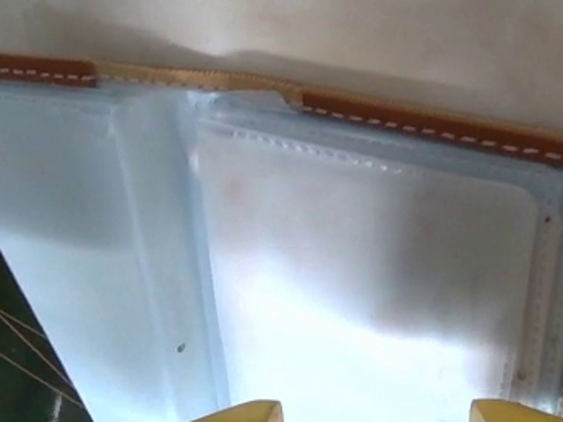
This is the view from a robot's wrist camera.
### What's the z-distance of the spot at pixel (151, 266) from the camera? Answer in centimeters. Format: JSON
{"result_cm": 13.0}

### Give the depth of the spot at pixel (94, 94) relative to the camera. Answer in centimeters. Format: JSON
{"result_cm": 11.7}

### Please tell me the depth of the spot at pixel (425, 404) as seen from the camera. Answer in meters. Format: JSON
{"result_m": 0.107}

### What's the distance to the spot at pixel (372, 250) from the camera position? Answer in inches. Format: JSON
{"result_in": 3.9}

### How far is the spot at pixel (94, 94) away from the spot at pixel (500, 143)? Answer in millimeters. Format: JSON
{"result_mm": 71}

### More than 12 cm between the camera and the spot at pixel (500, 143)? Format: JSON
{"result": false}

